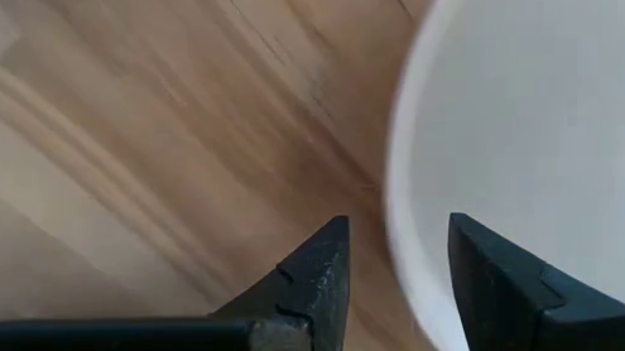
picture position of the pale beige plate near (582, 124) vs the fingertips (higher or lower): higher
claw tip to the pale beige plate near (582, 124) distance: 2.9 in
